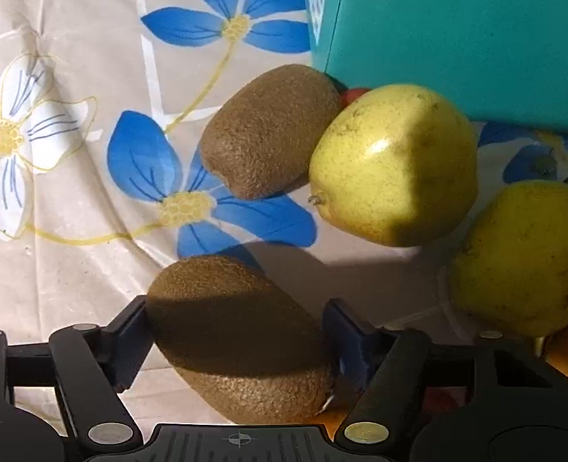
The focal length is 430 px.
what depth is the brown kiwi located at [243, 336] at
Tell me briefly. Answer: Estimated at 0.125 meters.
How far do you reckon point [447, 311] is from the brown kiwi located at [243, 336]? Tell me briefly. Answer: About 0.097 meters apart.
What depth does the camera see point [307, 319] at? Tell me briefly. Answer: I'd estimate 0.133 meters.
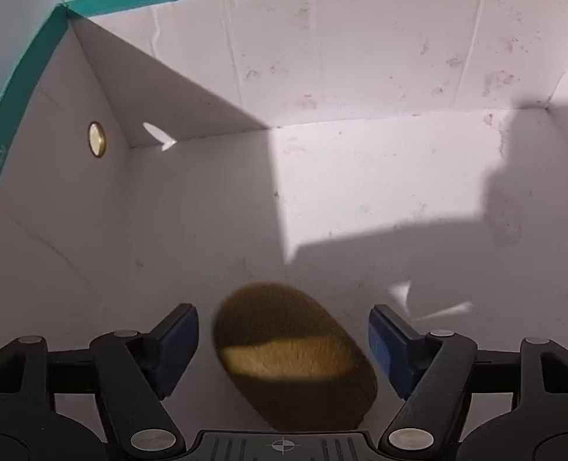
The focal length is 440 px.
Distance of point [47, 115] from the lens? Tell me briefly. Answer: About 0.163 meters.
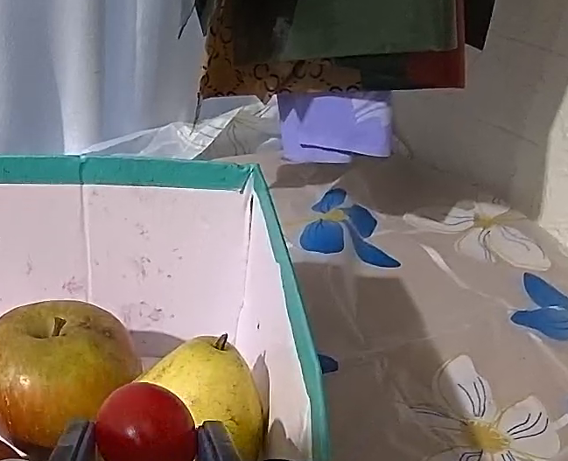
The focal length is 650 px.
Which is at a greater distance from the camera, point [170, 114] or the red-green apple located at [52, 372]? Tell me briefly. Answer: Point [170, 114].
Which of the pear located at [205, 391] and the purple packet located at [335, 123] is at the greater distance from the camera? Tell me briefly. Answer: the purple packet
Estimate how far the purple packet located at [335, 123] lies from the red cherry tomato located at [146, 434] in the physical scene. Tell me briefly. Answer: Best guess: 0.321 meters.
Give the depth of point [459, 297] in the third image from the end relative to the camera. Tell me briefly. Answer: It's about 0.159 meters away.
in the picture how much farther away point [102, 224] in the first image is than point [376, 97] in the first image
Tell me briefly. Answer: Around 0.027 meters deeper.
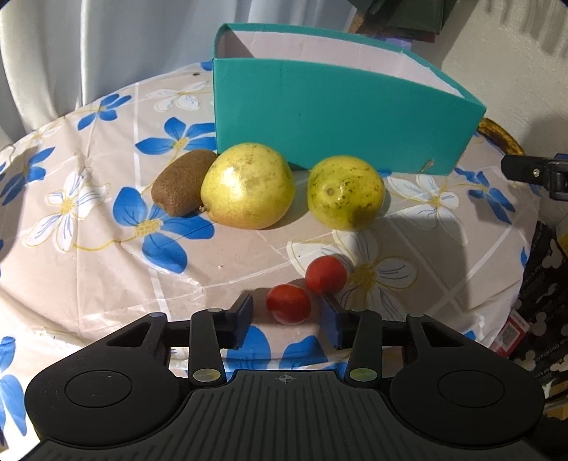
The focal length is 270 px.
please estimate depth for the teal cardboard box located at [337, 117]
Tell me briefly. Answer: Estimated at 0.209 meters.
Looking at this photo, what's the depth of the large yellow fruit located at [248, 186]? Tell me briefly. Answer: Roughly 0.167 meters from the viewpoint.
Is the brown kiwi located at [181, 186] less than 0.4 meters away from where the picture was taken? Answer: Yes.
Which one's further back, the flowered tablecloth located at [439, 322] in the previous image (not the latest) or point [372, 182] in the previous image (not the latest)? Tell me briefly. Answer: Looks like point [372, 182] in the previous image (not the latest).
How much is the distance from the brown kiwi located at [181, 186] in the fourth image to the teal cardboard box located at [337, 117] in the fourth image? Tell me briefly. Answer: About 0.140 meters, straight-line.
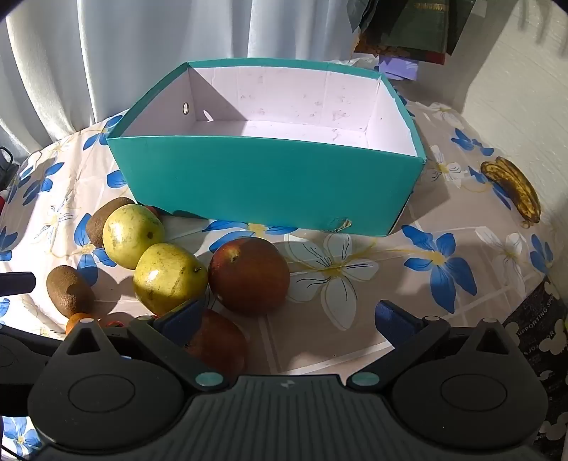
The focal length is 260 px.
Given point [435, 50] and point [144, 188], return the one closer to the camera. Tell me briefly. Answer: Point [144, 188], I think.
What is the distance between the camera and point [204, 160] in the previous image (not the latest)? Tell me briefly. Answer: About 0.198 meters from the camera.
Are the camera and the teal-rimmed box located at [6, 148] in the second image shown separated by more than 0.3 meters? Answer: No.
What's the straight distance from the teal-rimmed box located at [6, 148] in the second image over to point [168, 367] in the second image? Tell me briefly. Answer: That's roughly 0.098 meters.
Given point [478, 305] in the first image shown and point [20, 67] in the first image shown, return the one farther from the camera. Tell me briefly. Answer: Point [20, 67] in the first image shown is further away.
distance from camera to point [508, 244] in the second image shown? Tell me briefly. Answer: Somewhere near 0.210 meters.
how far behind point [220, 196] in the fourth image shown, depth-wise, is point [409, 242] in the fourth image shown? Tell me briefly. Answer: by 0.048 meters
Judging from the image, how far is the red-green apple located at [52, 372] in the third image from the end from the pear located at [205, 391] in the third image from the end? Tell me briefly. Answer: Just about 0.062 meters.
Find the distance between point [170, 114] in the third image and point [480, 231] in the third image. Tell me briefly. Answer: My estimate is 0.295 meters.
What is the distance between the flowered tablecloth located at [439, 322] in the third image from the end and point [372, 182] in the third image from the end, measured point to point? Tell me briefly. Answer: Estimated: 0.196 meters.
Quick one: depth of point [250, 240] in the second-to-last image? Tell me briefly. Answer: It's about 0.201 meters away.
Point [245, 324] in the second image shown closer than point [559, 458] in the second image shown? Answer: No.
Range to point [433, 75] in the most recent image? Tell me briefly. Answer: Close to 0.489 meters.
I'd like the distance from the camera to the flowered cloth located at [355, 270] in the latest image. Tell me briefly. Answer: Approximately 0.253 meters.
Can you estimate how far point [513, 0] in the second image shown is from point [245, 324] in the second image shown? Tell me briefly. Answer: My estimate is 0.205 meters.
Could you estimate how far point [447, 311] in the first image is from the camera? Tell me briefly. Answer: Its depth is about 0.177 meters.
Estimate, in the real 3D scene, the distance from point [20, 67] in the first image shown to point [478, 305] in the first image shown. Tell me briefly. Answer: About 0.259 meters, straight-line.
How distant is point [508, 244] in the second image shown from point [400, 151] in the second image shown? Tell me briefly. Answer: ~0.081 meters
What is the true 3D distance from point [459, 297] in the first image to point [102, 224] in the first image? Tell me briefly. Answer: 0.149 meters or so.
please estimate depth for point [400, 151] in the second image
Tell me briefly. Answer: The depth is 0.243 meters.
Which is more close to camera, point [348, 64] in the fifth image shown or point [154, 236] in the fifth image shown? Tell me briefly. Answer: Point [154, 236] in the fifth image shown is the nearer one.
